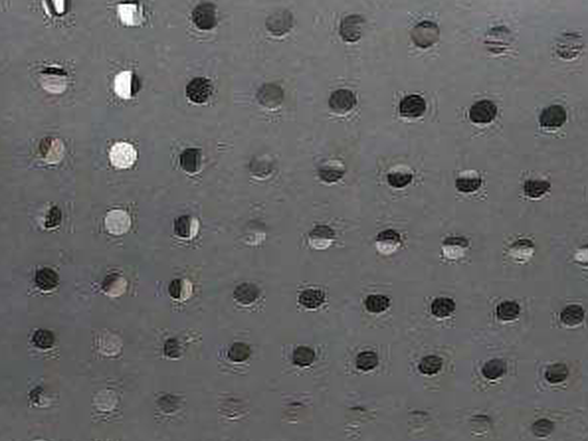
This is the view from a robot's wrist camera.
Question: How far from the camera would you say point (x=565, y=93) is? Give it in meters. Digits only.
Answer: 0.226

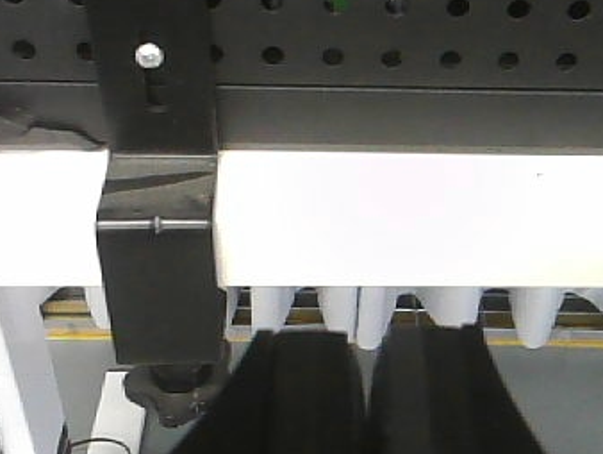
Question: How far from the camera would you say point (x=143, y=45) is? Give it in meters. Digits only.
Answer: 0.232

